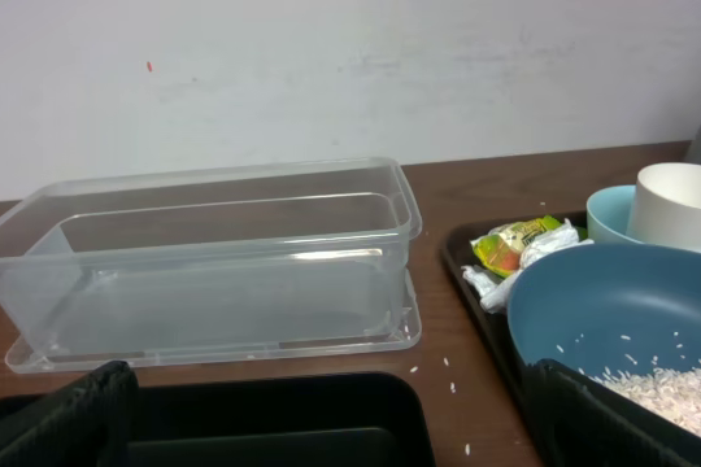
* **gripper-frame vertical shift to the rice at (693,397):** down: 5in
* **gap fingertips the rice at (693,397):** 11in
